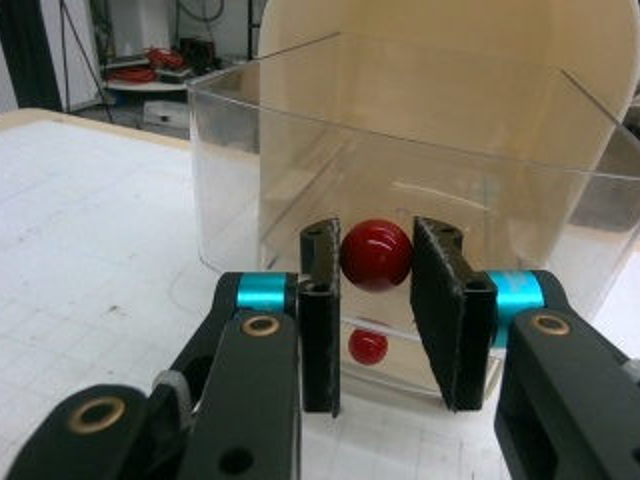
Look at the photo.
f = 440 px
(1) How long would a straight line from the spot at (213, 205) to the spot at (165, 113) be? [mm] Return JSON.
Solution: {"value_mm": 2421}
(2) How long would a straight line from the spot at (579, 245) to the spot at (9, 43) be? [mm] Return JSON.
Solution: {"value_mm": 1366}
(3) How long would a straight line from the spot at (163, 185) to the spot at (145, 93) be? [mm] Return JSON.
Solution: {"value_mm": 2505}
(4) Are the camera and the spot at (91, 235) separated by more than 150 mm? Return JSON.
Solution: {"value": true}
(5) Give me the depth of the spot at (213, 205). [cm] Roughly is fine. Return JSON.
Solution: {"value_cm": 15}
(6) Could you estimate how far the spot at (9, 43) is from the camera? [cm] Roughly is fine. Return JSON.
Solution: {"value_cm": 108}
